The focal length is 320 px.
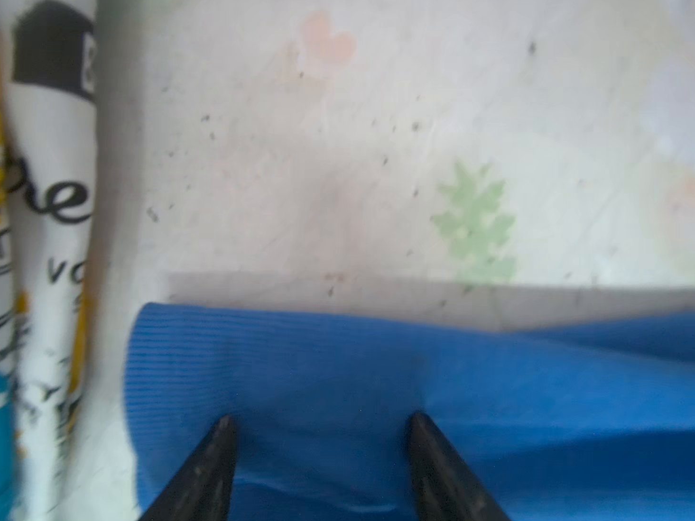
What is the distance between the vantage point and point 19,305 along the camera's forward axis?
0.079m

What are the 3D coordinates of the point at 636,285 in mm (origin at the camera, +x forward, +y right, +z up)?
(96, 81, -6)

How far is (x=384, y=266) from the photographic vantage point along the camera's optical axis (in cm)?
9.8

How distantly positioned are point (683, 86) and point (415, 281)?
8.3 cm

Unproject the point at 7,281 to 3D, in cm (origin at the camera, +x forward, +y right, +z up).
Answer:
(7.4, -8.5, -0.5)

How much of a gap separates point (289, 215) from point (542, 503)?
0.102 meters

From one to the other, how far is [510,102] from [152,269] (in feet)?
0.385

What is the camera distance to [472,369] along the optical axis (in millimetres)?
89

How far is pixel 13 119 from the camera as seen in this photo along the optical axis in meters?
0.073

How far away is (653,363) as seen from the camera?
89 millimetres

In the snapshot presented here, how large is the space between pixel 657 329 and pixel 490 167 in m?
0.062

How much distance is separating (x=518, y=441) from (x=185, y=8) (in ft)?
0.493

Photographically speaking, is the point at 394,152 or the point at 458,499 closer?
the point at 458,499

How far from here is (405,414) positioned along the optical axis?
9.2cm

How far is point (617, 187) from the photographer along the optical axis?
93 millimetres

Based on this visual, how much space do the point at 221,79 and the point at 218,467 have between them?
10.0 centimetres

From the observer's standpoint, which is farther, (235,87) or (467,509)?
(235,87)

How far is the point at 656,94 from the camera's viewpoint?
90 millimetres

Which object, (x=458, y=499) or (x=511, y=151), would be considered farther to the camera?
(x=511, y=151)

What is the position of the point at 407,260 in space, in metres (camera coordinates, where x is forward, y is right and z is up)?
(0.097, 0.017, 0.000)

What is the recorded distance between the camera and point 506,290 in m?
0.098
